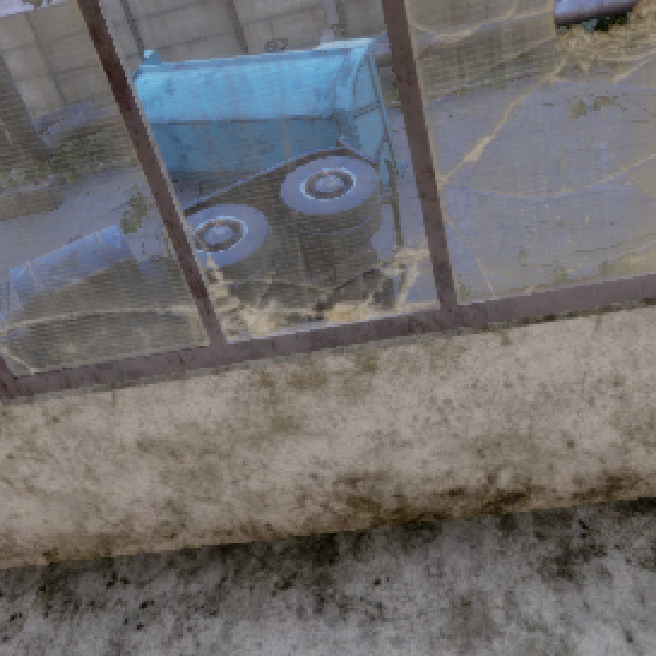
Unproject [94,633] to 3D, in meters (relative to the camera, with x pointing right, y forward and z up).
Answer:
(-0.83, 2.76, -1.06)

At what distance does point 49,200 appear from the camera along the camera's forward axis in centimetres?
1821

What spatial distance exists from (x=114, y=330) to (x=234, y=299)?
2079 mm

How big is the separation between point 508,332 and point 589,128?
14323mm

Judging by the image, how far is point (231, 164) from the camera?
15.7 meters

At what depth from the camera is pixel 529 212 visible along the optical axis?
13.3 m

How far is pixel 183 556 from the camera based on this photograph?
9.64ft

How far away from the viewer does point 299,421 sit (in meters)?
2.55

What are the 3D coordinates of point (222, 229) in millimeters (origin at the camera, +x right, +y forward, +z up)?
(-1322, 9350, 1248)

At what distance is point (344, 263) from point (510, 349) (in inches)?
322

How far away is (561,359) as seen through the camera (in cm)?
236

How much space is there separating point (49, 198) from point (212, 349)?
17341 millimetres

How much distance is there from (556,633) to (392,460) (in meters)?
0.69

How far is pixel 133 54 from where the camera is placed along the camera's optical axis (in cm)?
2152

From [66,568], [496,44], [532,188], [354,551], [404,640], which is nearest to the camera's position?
[404,640]

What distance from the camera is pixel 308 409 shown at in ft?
8.25

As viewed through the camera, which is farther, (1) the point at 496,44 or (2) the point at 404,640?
(1) the point at 496,44

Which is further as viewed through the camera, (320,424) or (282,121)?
(282,121)

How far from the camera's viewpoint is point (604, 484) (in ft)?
8.77

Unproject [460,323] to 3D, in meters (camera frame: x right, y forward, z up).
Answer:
(0.39, 2.32, 0.02)

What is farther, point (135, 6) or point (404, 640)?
point (135, 6)

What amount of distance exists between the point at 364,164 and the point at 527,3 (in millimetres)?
11484

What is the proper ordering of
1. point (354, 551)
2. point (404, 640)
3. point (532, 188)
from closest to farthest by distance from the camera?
1. point (404, 640)
2. point (354, 551)
3. point (532, 188)
